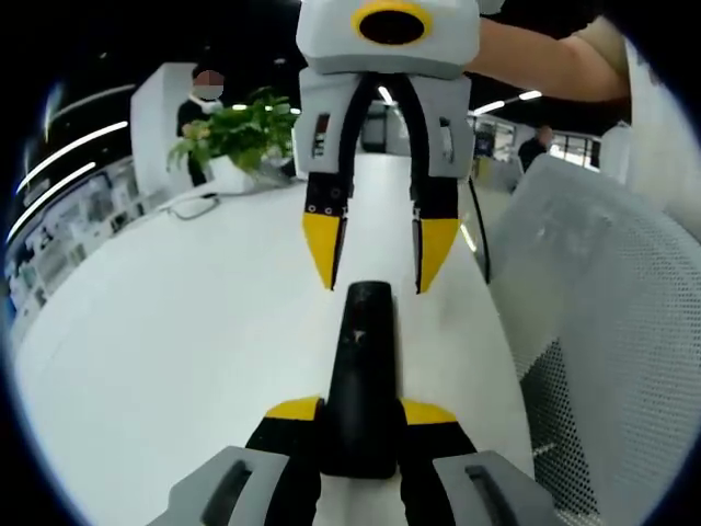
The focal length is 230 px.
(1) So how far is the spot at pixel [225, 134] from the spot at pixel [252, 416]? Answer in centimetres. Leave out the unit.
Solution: 65
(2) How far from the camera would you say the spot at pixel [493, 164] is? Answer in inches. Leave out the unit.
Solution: 139
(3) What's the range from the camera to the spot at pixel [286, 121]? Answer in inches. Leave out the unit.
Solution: 20
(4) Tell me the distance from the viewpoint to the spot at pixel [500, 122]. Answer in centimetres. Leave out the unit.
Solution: 333
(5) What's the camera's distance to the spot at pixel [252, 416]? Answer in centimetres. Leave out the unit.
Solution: 11
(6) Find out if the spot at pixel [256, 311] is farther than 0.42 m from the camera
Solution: no
